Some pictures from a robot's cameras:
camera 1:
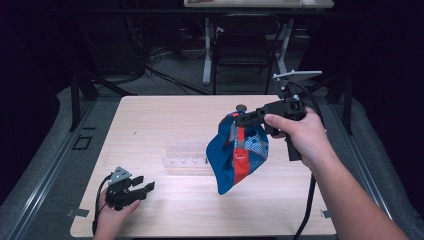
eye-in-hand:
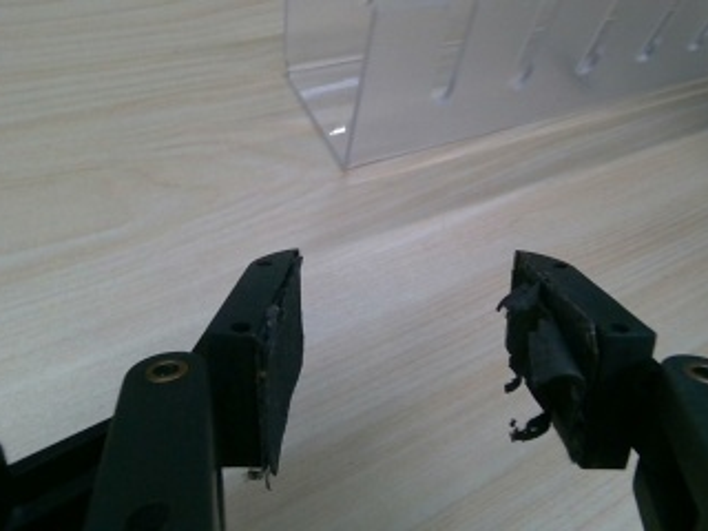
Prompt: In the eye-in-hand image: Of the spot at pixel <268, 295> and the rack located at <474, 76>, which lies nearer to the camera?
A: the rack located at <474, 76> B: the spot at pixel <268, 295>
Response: B

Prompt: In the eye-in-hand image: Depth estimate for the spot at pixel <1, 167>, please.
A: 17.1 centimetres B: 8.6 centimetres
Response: A

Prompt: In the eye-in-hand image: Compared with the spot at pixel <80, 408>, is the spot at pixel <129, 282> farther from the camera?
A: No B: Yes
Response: B

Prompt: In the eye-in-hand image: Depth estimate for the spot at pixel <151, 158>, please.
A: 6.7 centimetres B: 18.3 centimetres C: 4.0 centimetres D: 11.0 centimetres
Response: B

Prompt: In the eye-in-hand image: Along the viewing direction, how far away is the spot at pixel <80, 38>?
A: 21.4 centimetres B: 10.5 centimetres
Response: A

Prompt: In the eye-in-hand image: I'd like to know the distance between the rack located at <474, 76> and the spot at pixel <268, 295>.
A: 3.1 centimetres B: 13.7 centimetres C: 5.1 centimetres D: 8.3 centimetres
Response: B

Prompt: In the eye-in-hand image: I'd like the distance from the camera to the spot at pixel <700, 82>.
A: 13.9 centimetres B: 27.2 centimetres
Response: B

